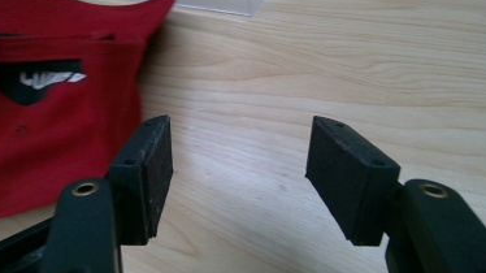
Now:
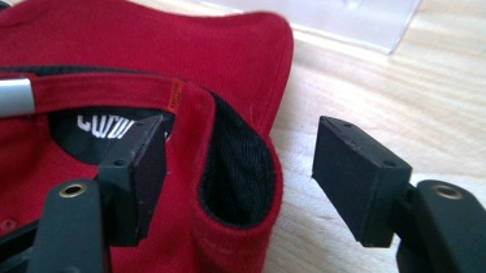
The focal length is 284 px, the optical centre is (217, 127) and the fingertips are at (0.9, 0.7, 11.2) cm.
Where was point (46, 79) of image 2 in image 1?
out of view
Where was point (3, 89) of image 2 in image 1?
out of view
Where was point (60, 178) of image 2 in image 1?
[8, 120]
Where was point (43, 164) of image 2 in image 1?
out of view
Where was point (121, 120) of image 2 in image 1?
[58, 74]
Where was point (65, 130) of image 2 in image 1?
[11, 83]
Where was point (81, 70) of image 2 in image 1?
[23, 35]
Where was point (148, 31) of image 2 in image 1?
[79, 15]
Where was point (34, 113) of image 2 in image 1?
out of view
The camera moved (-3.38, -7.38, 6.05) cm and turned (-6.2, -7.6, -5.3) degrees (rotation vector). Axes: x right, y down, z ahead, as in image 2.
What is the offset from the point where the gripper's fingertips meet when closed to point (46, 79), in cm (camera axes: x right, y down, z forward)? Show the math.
Same point in image 1: out of view, so can't triangulate
Depth by eye ≈ 14.8 cm
Right of the camera = (x − centre x) × depth ÷ focal length = (46 − 217) × 14.8 ÷ 284 = -8.9 cm
Down from the camera = (y − centre y) × depth ÷ focal length = (79 − 127) × 14.8 ÷ 284 = -2.5 cm
Offset = (right, down, depth) − fingertips = (-8.9, -2.5, 14.8) − (0.9, 0.7, 11.2) = (-9.8, -3.2, 3.6) cm
Between the fingers? no
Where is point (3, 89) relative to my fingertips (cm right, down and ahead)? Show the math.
Same point in image 1: out of view, so can't triangulate
Depth by eye ≈ 13.9 cm
Right of the camera = (x − centre x) × depth ÷ focal length = (3 − 217) × 13.9 ÷ 284 = -10.5 cm
Down from the camera = (y − centre y) × depth ÷ focal length = (89 − 127) × 13.9 ÷ 284 = -1.9 cm
Offset = (right, down, depth) − fingertips = (-10.5, -1.9, 13.9) − (0.9, 0.7, 11.2) = (-11.4, -2.6, 2.7) cm
Between the fingers? no
